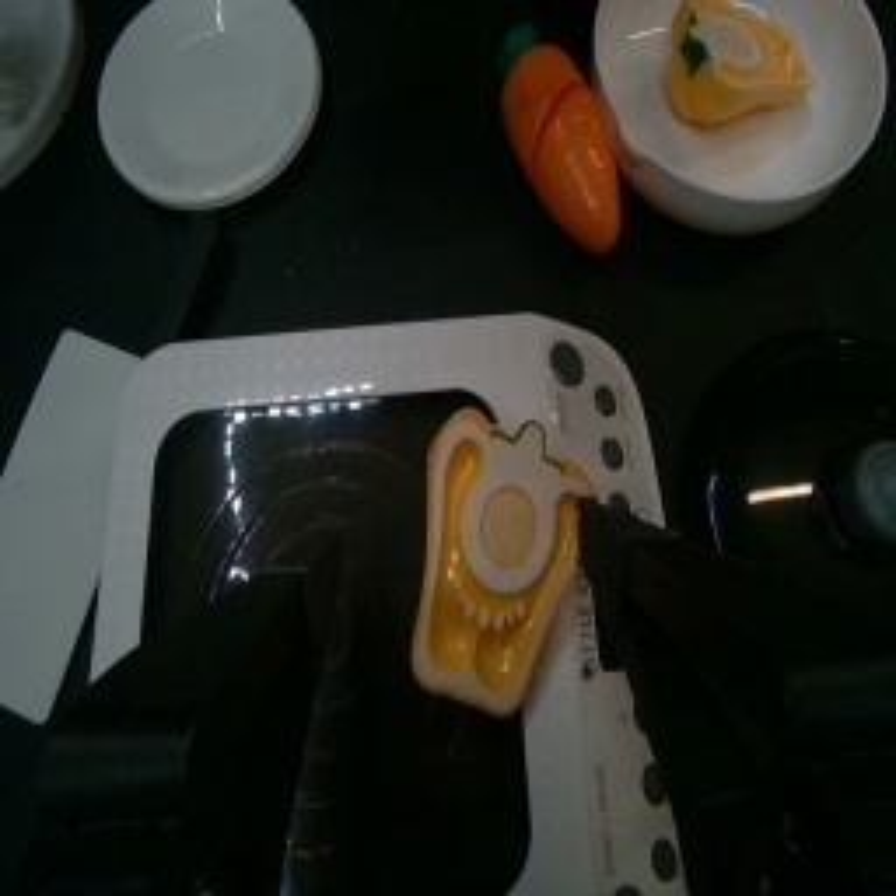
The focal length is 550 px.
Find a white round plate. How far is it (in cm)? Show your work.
Position in the image: (208, 96)
Edges: (99, 105), (316, 105)
Size in the image = 316 − 99 = 217 px
True size ≈ 10.5 cm
Distance from the camera = focal length × true size ÷ size in the image = 550 × 10.5 ÷ 217 = 26.6 cm
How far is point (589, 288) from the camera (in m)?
0.241
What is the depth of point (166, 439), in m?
0.192
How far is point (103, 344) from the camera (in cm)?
23.7
